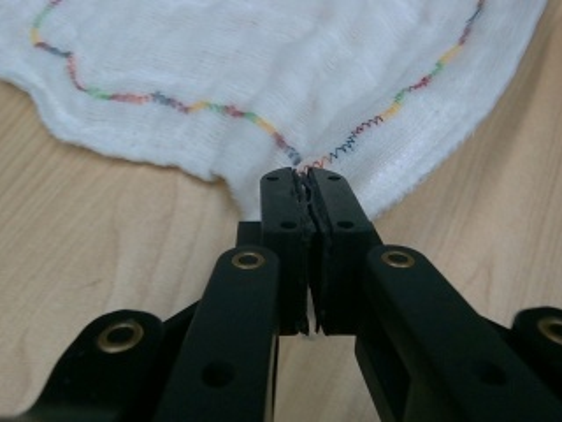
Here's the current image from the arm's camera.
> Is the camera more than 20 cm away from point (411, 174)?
nope
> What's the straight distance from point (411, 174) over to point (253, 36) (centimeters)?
Around 10.2 cm, point to point.
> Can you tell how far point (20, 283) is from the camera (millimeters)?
Depth: 138 mm.
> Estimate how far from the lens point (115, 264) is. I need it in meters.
Close to 0.140 m.
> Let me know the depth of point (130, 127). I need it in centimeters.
16.4 cm, roughly.
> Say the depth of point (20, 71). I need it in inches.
Around 7.0 in.
